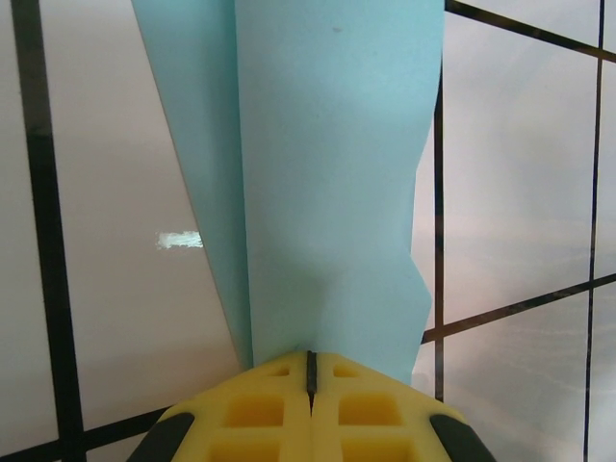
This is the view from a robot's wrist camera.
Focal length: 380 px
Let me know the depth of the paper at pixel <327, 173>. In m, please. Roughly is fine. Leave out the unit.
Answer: 0.09
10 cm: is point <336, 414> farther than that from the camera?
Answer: No
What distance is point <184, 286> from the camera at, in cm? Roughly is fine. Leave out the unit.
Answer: 8
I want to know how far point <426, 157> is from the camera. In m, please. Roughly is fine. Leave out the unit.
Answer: 0.11
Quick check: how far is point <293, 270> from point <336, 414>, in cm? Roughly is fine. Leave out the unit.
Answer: 4
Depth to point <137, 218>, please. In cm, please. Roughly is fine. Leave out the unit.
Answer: 7
